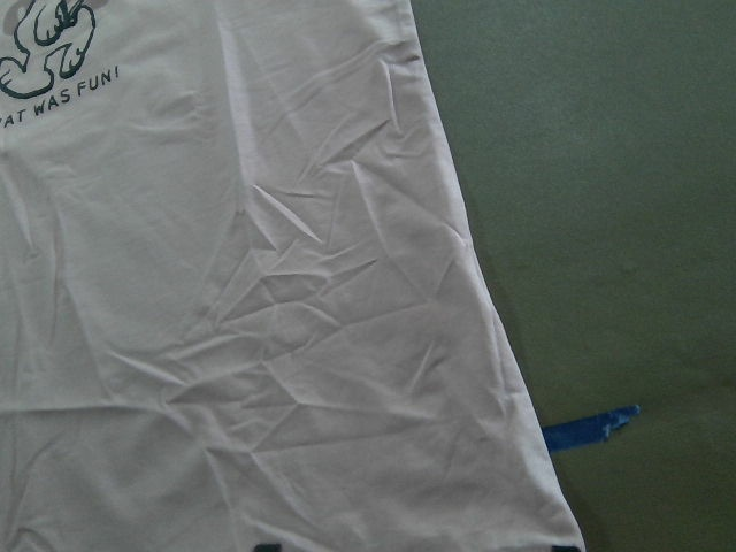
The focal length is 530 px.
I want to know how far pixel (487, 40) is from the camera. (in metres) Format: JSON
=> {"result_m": 0.272}
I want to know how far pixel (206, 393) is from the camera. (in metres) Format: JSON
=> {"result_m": 0.263}
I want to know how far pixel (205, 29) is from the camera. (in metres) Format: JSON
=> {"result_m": 0.328}
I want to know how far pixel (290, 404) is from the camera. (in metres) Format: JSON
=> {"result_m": 0.250}
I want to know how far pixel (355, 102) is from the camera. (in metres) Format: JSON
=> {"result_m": 0.283}
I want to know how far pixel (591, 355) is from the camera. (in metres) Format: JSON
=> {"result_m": 0.220}
